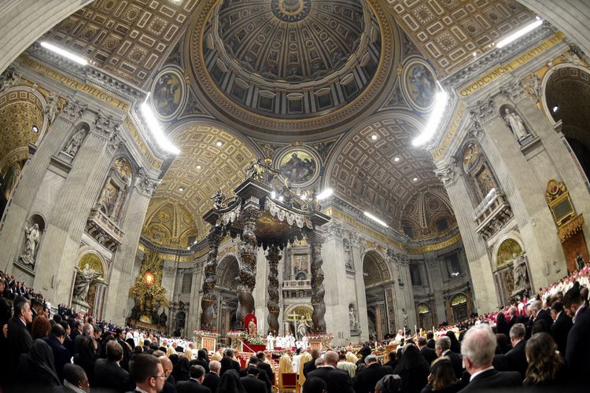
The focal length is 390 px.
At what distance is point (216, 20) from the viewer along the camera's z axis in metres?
20.2

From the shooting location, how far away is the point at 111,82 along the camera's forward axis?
49.3ft

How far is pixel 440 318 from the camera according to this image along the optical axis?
2464cm

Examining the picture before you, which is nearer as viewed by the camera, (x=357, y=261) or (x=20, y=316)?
(x=20, y=316)

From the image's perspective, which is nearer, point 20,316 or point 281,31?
point 20,316

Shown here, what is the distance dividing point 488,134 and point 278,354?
34.4ft

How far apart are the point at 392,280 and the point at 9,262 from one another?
62.8 feet

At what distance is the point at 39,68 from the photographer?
1335 centimetres

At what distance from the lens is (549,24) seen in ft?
41.7

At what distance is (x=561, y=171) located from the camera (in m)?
11.7

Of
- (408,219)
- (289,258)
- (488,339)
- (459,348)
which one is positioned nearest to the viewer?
(488,339)

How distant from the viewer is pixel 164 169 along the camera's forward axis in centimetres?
2012

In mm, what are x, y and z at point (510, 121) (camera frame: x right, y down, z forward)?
(7484, -2604, 13414)

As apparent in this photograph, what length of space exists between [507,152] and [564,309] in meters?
11.1

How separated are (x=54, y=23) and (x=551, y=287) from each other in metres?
13.6

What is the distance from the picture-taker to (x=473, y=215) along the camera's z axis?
15914mm

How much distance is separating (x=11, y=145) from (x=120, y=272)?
618 centimetres

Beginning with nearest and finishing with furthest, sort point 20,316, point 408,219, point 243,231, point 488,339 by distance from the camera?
point 488,339
point 20,316
point 243,231
point 408,219

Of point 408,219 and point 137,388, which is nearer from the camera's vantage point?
point 137,388

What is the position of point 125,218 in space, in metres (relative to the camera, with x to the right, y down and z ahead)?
(-7.17, 0.92, 16.38)

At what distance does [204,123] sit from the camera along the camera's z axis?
2120 cm

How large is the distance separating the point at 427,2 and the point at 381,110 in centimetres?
653

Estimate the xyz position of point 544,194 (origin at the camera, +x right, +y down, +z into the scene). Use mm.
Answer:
(7754, -61, 12016)
